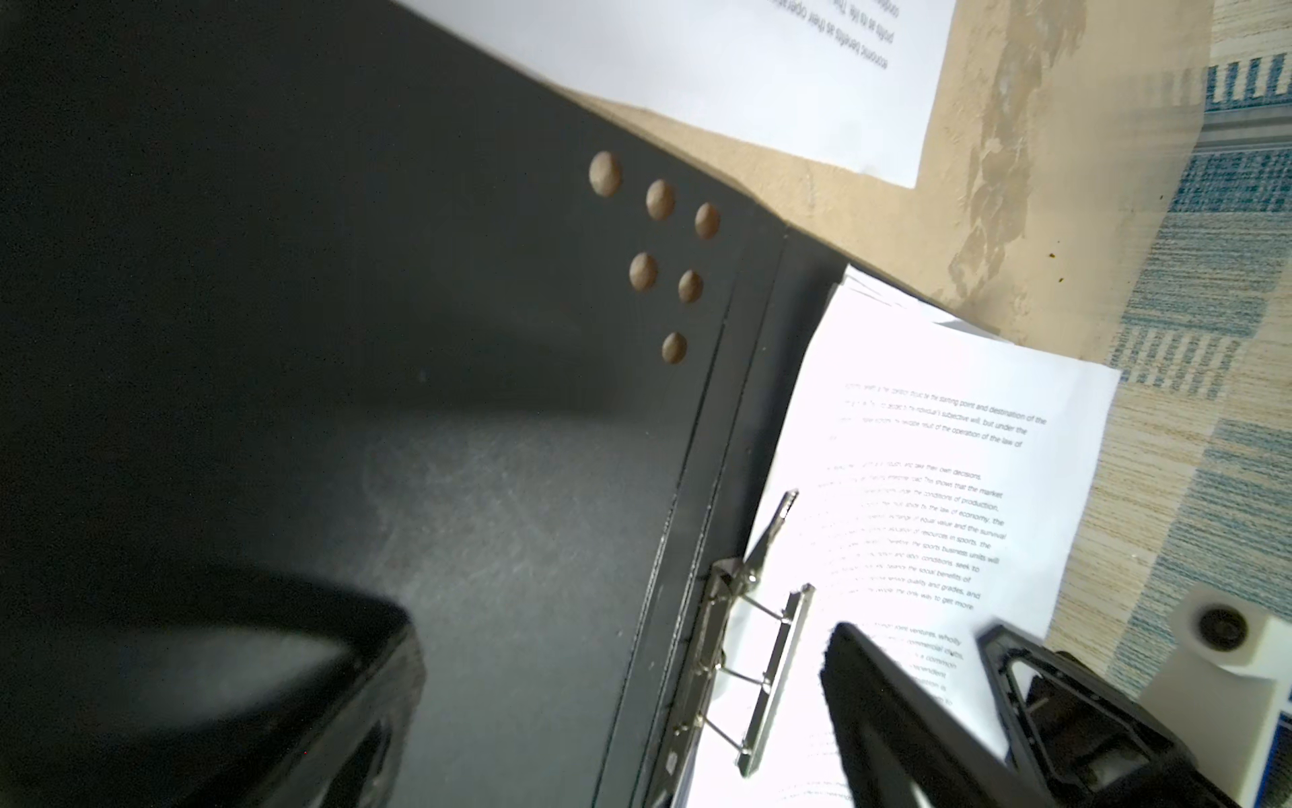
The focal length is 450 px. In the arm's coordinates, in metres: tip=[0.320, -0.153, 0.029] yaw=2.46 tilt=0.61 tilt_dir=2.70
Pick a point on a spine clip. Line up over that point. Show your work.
Spine clip: pixel (769, 657)
Spot straight below the gripper: (573, 589)
Error right in the picture ≈ 0.082 m
Error up in the picture ≈ -0.069 m
Picture right, in the arm's axes = (cos(yaw), sin(yaw)) = (cos(2.46), sin(2.46)) = (-0.777, 0.630)
Picture up, in the arm's axes = (-sin(yaw), cos(yaw)) = (-0.630, -0.777)
Move = error right × picture right + error up × picture up = 0.082 × (-0.777, 0.630) + (-0.069) × (-0.630, -0.777) = (-0.020, 0.105) m
Target = tip + move = (0.320, -0.153) + (-0.020, 0.105) = (0.300, -0.048) m
Length of the move = √((-0.020)² + 0.105²) = 0.107 m
Lined up to begin with (within 0.02 m)? 0.107 ≥ 0.02, so no
